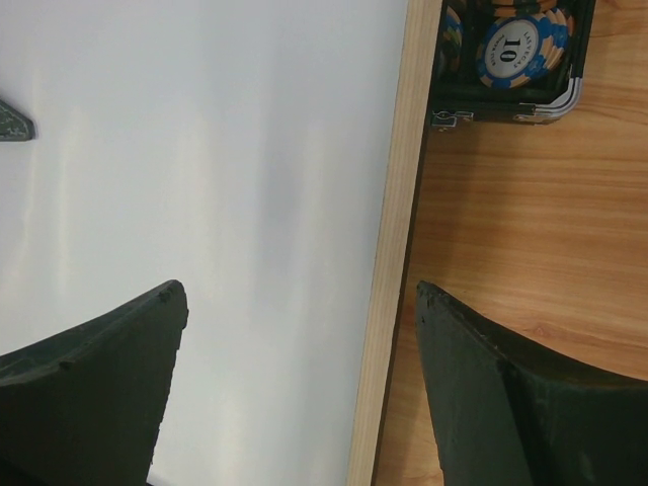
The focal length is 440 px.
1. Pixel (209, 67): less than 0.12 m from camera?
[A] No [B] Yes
[A] No
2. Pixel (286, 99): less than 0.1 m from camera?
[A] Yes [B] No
[B] No
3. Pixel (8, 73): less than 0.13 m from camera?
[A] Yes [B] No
[B] No
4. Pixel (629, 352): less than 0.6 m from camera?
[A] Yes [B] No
[A] Yes
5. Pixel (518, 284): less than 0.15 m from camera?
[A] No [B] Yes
[A] No
